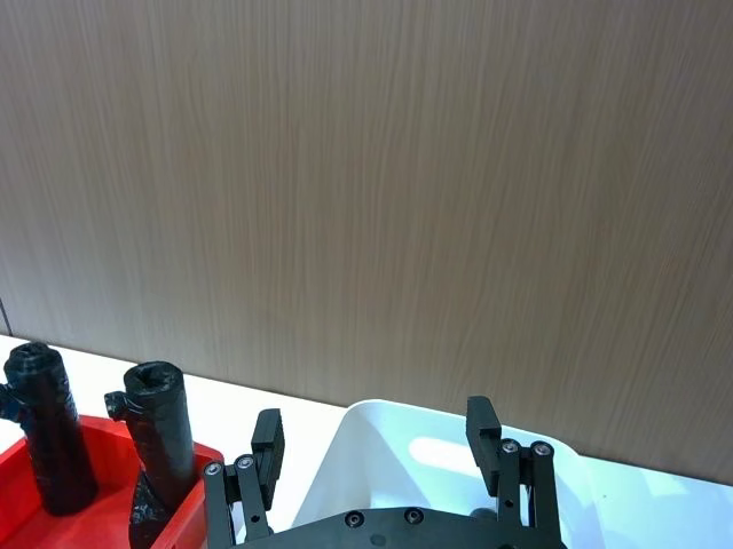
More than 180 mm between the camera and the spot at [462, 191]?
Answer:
Yes
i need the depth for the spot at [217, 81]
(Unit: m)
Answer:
Approximately 0.426 m
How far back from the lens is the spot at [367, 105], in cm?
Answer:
Approximately 40.4 cm
